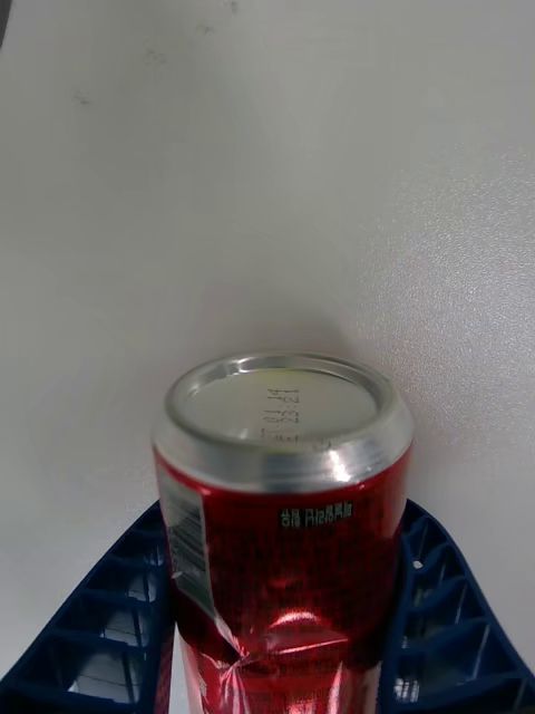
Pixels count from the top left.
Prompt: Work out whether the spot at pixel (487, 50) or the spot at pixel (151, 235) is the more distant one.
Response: the spot at pixel (151, 235)

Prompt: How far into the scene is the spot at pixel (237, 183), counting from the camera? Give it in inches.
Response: 4.5 inches

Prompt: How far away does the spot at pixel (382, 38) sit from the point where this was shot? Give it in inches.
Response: 3.9 inches

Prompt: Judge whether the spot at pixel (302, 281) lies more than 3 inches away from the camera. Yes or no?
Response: yes

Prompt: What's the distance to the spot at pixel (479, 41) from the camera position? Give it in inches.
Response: 3.8 inches

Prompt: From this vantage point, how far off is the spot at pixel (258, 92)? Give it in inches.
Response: 4.2 inches

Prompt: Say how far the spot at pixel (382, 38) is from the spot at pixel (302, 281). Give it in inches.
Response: 2.3 inches

